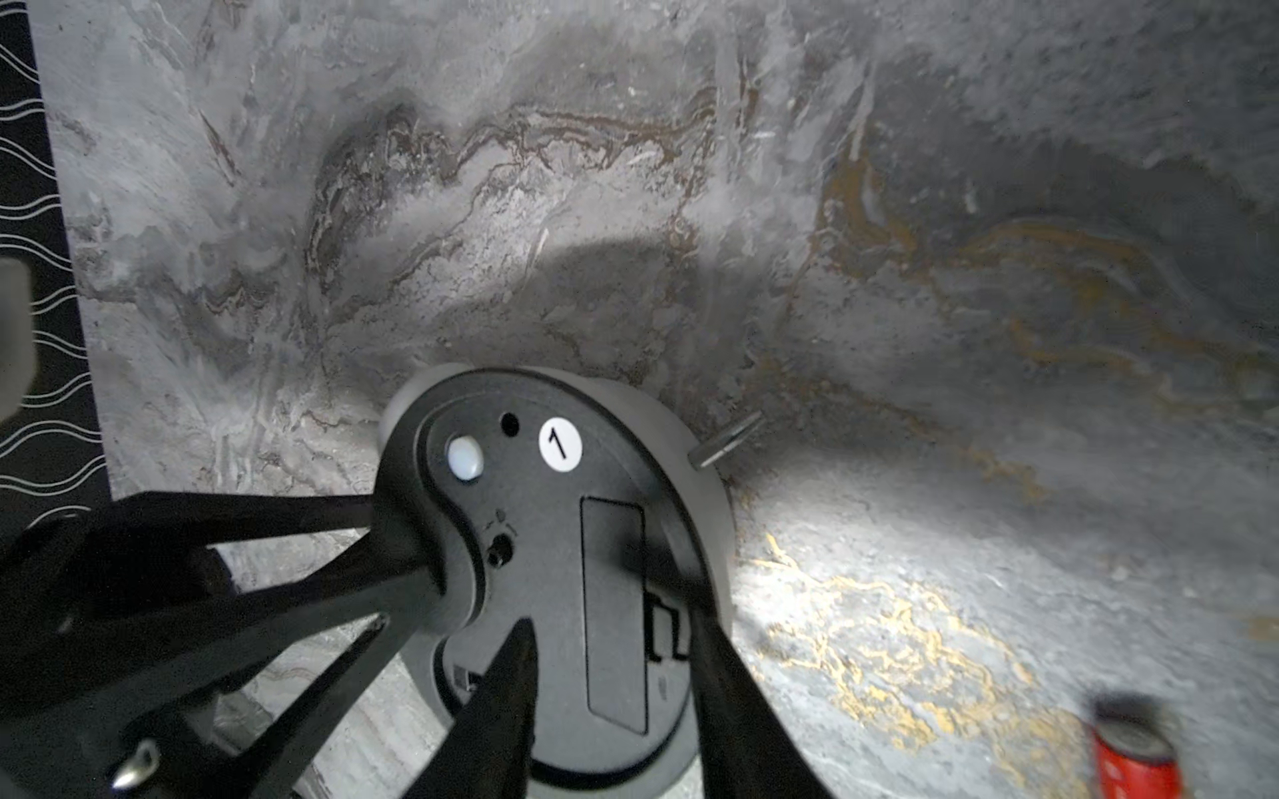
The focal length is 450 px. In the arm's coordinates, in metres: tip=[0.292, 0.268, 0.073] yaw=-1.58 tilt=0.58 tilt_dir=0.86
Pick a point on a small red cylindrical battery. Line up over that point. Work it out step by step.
Small red cylindrical battery: pixel (1139, 772)
Going straight down, the gripper lands at: (653, 605)
Gap right in the image ≈ 0.103 m
Gap up in the image ≈ -0.030 m
Image right, in the arm's axes = (cos(yaw), sin(yaw)) = (cos(-1.58), sin(-1.58)) = (-0.009, -1.000)
Image up, in the arm's axes = (-sin(yaw), cos(yaw)) = (1.000, -0.009)
Move = gap right × image right + gap up × image up = 0.103 × (-0.009, -1.000) + (-0.030) × (1.000, -0.009) = (-0.031, -0.103) m
Goal = tip + move = (0.292, 0.268) + (-0.031, -0.103) = (0.261, 0.165) m
Distance to move = √((-0.031)² + (-0.103)²) = 0.108 m
Lined up already (within 0.02 m)? 0.108 ≥ 0.02, so no
